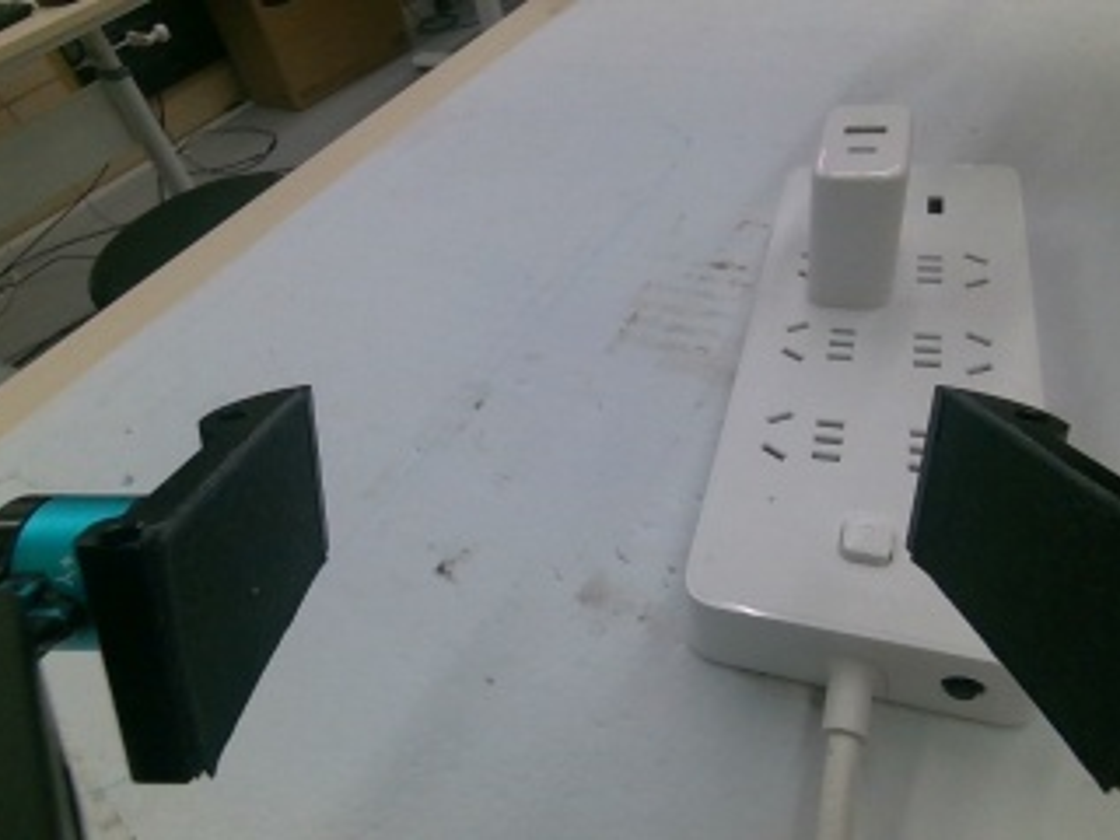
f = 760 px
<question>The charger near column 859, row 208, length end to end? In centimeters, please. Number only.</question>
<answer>6.4</answer>
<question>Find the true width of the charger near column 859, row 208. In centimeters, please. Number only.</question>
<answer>2.5</answer>
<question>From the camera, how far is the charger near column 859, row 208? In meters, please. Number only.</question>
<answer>0.229</answer>
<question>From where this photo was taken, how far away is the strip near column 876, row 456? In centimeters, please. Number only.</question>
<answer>21.1</answer>
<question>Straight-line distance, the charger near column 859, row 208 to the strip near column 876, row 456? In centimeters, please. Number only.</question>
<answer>7.7</answer>
